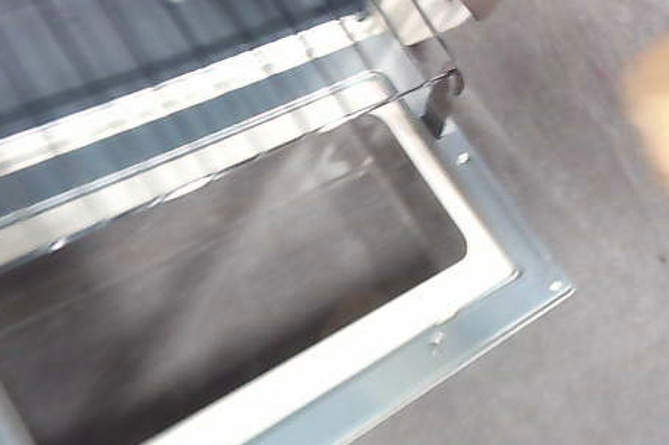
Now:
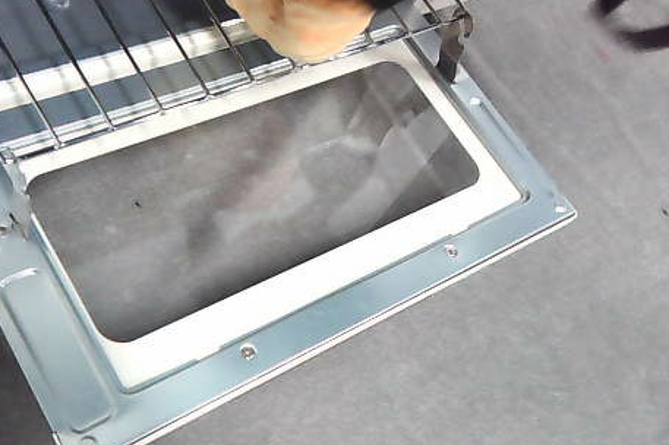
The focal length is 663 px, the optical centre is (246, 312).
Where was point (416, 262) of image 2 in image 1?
[400, 359]
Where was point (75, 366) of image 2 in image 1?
out of view
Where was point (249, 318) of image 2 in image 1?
[215, 444]
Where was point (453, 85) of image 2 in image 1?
[439, 140]
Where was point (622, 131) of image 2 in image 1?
[620, 165]
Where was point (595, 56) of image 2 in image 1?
[592, 77]
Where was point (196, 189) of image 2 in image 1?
[156, 266]
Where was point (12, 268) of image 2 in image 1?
out of view
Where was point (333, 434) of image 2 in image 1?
out of view
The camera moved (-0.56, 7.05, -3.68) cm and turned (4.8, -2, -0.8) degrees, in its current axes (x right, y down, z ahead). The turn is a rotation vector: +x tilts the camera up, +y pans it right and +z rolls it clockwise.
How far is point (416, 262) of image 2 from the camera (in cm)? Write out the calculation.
In image 1: (400, 359)
Lens distortion: small
Without the rotation = (400, 359) rotated by (-4.8, 2, 0.8) degrees = (425, 418)
Shift in y = 418 - 262 = 156 px
Pixels from centre = 418 - 312 = 106 px
Depth = (focal length · move down - pixels from centre · move ahead) / shift = (663 · 7.05 - 106 · (-3.68)) / 156 = (4674.15 - (-390.08)) / 156 = 5064.23 / 156 = 32.5 cm
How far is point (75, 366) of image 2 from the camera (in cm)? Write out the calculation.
In image 1: out of view, so can't triangulate
Estimated depth ≈ 26.4 cm
